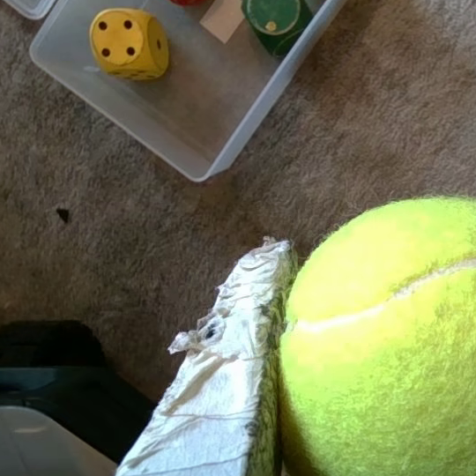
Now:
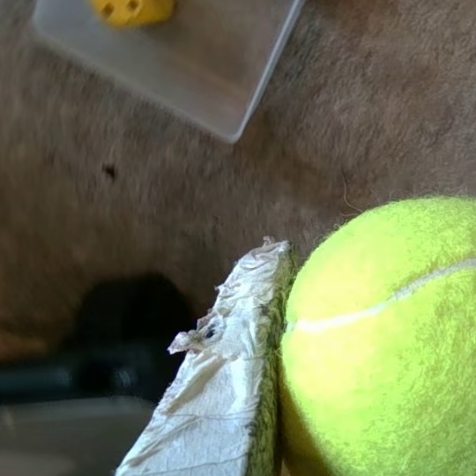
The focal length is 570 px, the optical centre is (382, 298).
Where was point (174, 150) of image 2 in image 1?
[136, 202]
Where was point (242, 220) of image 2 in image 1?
[190, 282]
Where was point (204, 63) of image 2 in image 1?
[185, 124]
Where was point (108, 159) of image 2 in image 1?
[65, 203]
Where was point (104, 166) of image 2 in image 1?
[59, 209]
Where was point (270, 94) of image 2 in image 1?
[242, 160]
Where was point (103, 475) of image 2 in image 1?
out of view
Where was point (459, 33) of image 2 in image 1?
[426, 128]
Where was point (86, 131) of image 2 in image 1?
[50, 172]
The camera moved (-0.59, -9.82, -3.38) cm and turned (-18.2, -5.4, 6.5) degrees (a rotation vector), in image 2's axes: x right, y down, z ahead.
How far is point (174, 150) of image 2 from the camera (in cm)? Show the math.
Same point in image 1: (136, 202)
Lens distortion: small
Corrected for the turn = (136, 202) rotated by (18.2, 5.4, -6.5) degrees = (156, 35)
Shift in y = 35 - 150 = -115 px
Pixels from centre = 35 - 298 = -263 px
Depth = (focal length * move down - pixels from centre * move ahead) / shift = (570 * (-9.82) - (-263) * (-3.38)) / (-115) = (-5597.4 - 888.94) / (-115) = -6486.34 / (-115) = 56.4 cm
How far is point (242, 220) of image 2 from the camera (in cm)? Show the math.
Same point in image 1: (190, 282)
Lens distortion: small
Corrected for the turn = (190, 282) rotated by (18.2, 5.4, -6.5) degrees = (229, 116)
Shift in y = 116 - 220 = -104 px
Pixels from centre = 116 - 298 = -182 px
Depth = (focal length * move down - pixels from centre * move ahead) / shift = (570 * (-9.82) - (-182) * (-3.38)) / (-104) = (-5597.4 - 615.16) / (-104) = -6212.56 / (-104) = 59.7 cm
